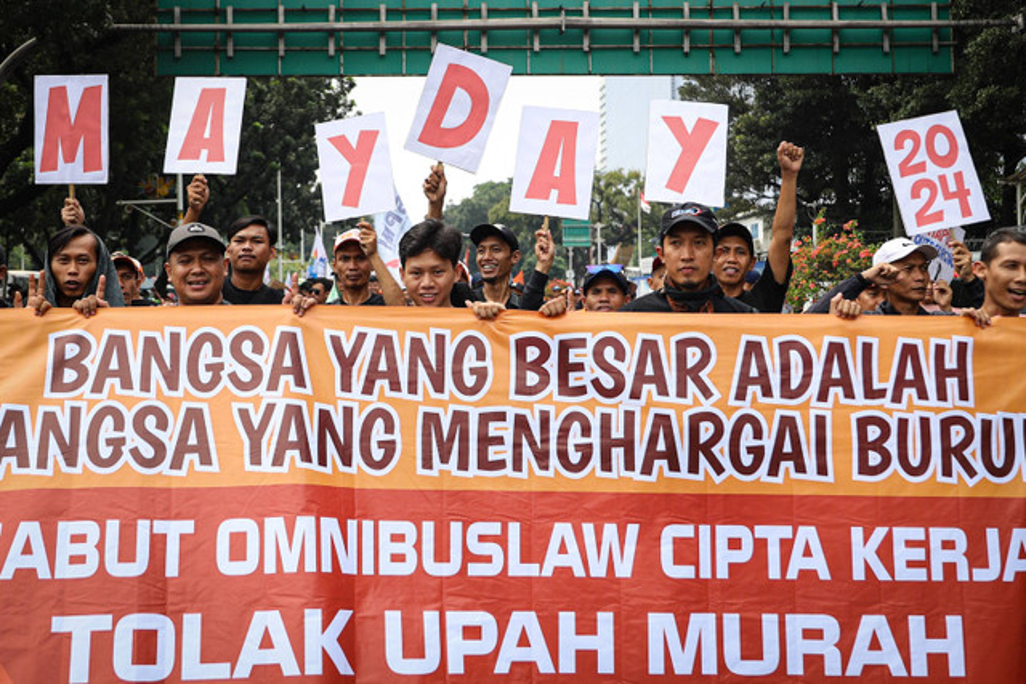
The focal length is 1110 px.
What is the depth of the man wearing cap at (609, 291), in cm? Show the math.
Edges: (581, 289), (630, 289)
Physical span ≈ 30.7 cm
Span in the image = 630 − 581 = 49 px
Distance = focal length × physical span ÷ span in the image = 1110 × 30.7 ÷ 49 = 695.4 cm
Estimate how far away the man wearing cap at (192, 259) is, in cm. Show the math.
Edges: (196, 222), (196, 305)
Physical span ≈ 37.8 cm
Span in the image = 305 − 222 = 83 px
Distance = focal length × physical span ÷ span in the image = 1110 × 37.8 ÷ 83 = 505.5 cm
